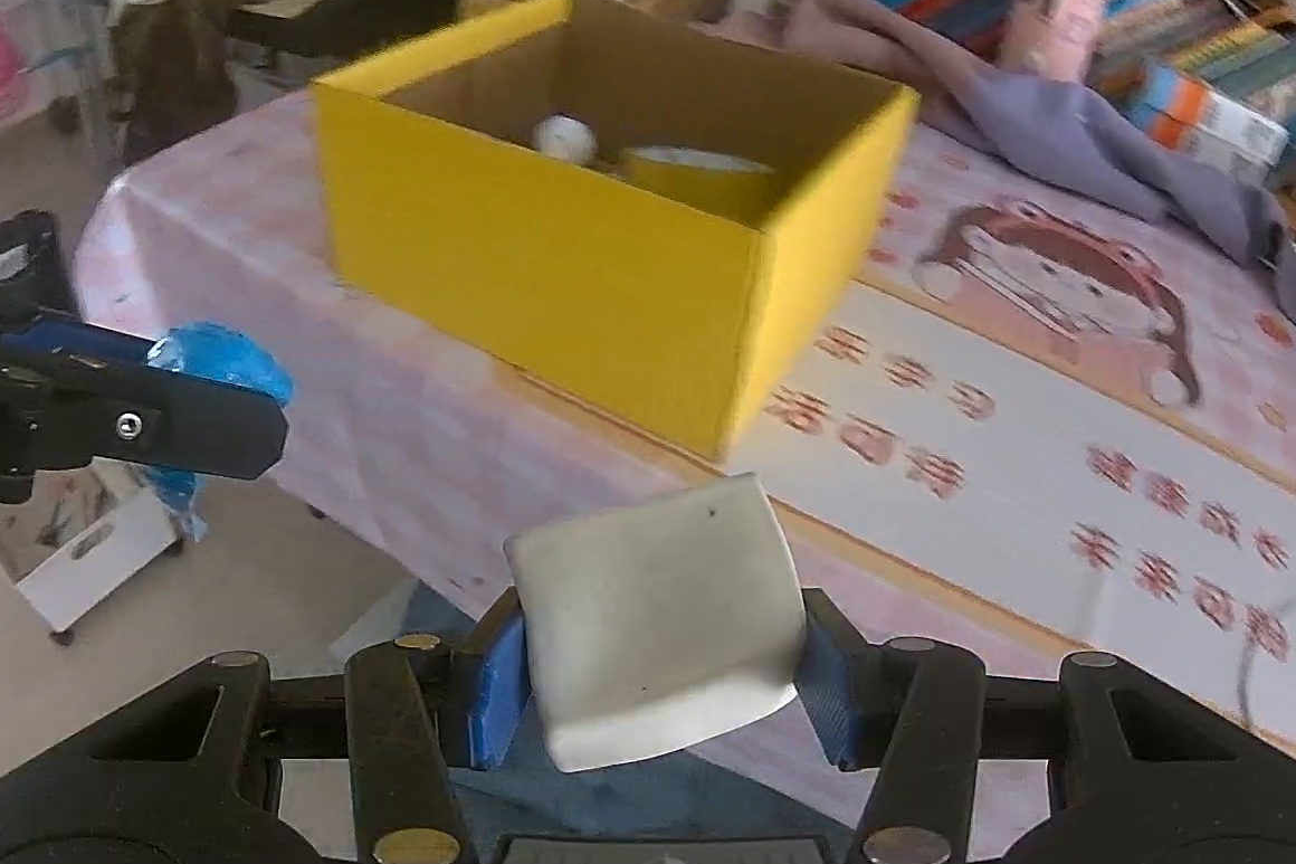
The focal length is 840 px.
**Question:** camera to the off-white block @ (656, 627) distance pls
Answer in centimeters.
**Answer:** around 12 cm

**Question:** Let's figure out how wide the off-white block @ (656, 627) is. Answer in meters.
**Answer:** around 0.04 m

